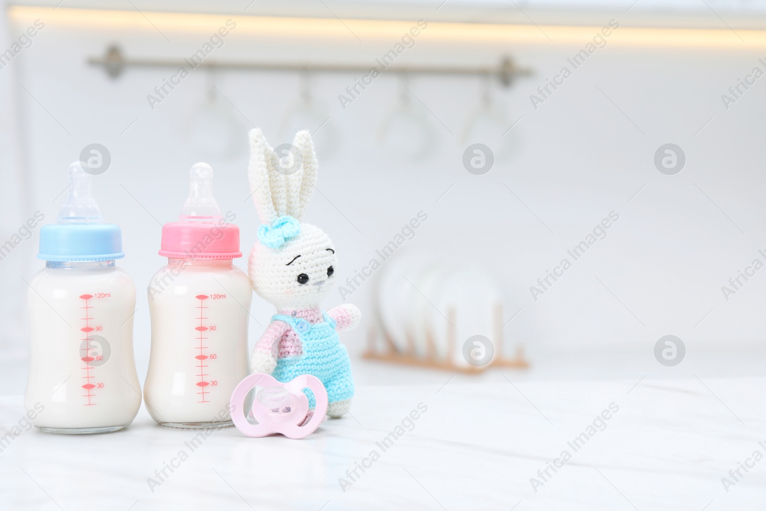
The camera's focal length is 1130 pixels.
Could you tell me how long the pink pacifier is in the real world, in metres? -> 0.051
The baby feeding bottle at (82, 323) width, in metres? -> 0.053
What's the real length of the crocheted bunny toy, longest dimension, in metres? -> 0.164
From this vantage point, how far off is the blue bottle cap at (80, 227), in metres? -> 0.592
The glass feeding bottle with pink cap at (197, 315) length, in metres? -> 0.140
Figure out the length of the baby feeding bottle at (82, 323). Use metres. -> 0.142
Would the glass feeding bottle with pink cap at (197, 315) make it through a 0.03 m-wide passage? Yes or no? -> No
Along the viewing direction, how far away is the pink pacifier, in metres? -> 0.612
